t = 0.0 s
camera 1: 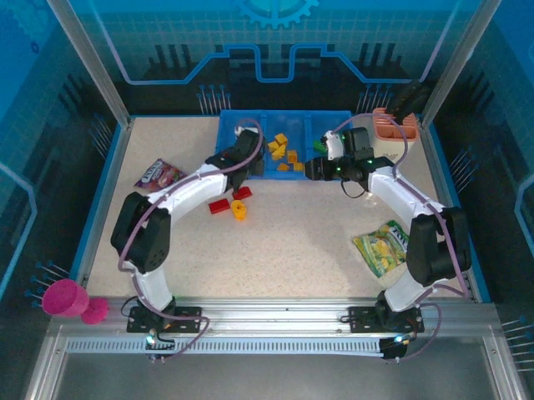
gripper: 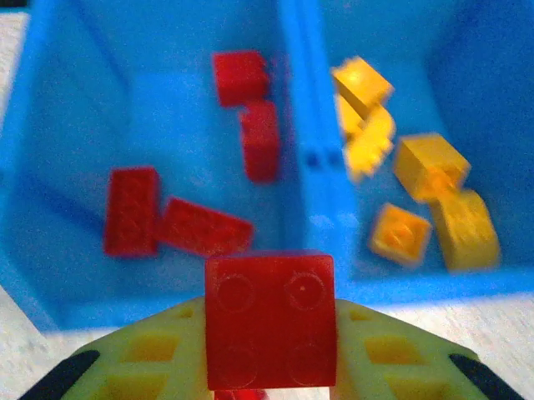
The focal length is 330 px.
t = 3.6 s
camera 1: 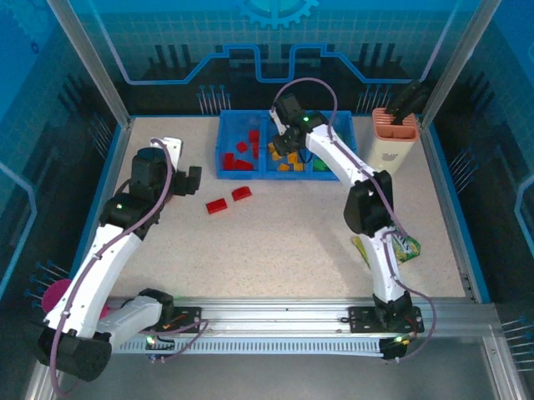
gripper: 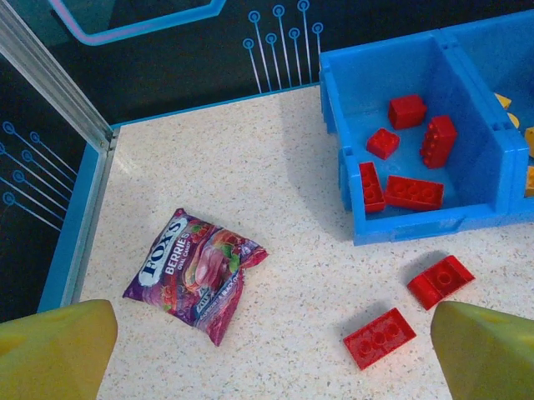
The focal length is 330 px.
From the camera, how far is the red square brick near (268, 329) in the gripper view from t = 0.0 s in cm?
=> 7.4 centimetres
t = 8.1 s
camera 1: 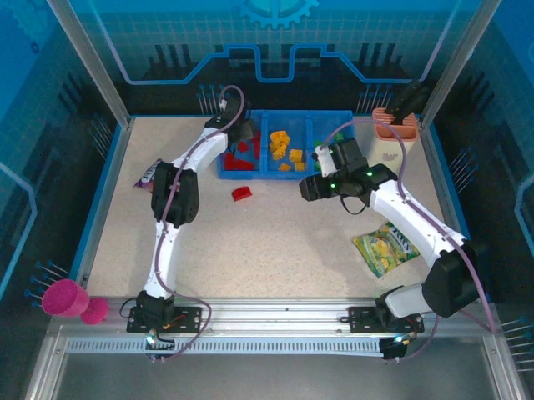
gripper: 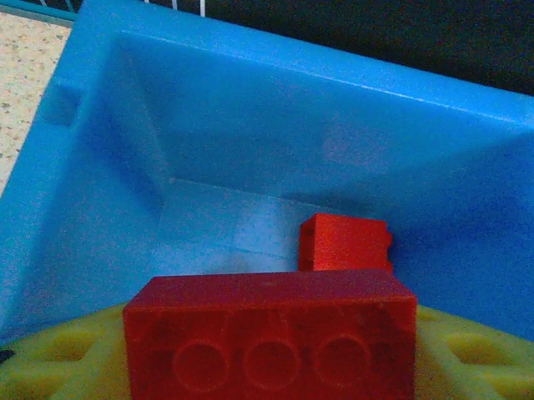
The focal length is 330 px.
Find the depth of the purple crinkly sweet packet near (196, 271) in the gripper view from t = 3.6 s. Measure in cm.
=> 38.0 centimetres
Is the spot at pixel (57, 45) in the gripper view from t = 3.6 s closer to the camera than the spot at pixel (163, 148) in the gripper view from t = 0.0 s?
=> No
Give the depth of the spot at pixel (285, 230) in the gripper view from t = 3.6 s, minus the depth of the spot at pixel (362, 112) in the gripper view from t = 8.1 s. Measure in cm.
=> 31.7 centimetres
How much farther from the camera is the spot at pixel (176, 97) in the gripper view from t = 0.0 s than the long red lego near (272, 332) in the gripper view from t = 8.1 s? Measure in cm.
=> 22.5 centimetres
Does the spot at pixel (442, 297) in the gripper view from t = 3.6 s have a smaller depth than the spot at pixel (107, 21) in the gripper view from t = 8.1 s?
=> No
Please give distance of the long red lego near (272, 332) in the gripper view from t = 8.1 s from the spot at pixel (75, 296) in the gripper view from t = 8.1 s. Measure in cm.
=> 6.7 centimetres
